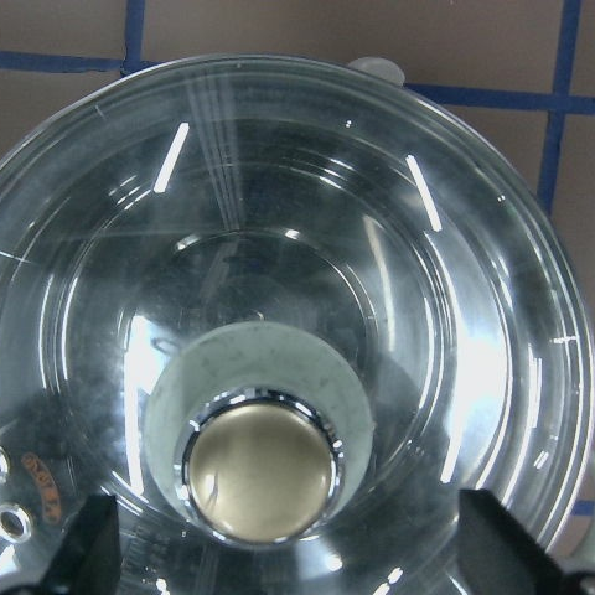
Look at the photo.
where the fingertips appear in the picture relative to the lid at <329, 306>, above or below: Below
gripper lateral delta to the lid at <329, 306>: Right 3.1 centimetres
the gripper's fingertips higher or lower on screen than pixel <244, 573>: Higher
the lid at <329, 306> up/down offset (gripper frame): Up 4.2 centimetres
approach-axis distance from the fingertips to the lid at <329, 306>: 13.1 centimetres
